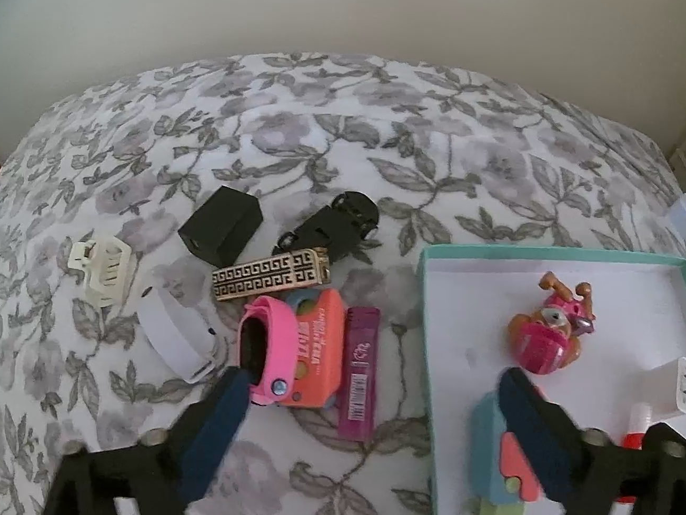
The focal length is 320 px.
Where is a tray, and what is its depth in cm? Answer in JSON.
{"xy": [459, 369], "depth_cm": 18.7}
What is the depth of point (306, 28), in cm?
35.2
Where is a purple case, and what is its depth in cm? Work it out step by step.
Location: (357, 407)
Endpoints: (342, 372), (375, 375)
Size in pixels = √((375 - 342)² + (375 - 372)²) = 33 px
Physical size ≈ 1.9 cm
Distance = focal length · physical size / size in pixels = 320 · 1.9 / 33 = 18.4 cm
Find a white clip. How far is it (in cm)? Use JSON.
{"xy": [102, 260], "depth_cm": 17.9}
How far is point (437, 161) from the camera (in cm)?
26.7
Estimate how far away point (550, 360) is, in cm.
15.8
